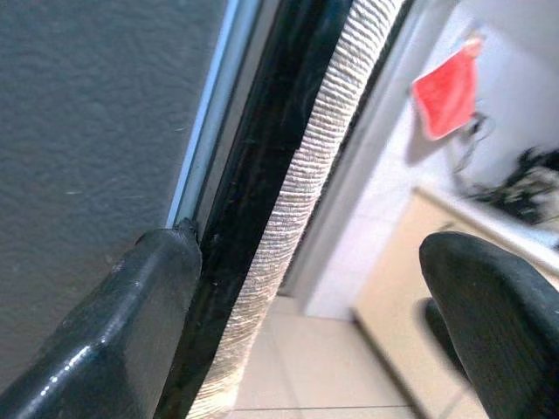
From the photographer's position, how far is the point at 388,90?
1033mm

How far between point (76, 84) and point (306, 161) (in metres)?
0.06

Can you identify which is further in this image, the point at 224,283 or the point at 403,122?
the point at 403,122

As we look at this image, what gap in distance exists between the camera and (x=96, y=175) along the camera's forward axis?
0.08 meters

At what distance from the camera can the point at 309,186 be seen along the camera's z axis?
98 mm

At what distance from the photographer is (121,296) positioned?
2.46 inches

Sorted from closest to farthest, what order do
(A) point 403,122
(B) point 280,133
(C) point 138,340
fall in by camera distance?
(C) point 138,340, (B) point 280,133, (A) point 403,122

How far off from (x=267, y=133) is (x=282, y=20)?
2.5 cm

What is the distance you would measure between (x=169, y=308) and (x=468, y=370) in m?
0.07

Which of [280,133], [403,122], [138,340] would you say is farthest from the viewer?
[403,122]

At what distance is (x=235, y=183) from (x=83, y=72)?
4.1cm

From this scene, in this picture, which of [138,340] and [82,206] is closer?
[138,340]

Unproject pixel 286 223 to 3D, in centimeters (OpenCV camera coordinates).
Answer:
(0.0, 0.3, 10.1)

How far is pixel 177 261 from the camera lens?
83 millimetres

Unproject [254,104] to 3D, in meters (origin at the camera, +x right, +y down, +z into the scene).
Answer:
(-0.007, -0.026, 0.084)

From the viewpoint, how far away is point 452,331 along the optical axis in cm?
8.4

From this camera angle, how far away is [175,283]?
0.08 meters

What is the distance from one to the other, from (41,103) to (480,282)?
0.10m

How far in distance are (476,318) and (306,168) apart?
52 millimetres

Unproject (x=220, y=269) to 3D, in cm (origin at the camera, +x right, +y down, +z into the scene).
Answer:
(-1.8, 1.6, 10.1)

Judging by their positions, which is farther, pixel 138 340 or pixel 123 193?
pixel 123 193

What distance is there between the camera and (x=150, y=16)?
71 mm

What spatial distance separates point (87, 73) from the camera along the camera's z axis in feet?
0.24
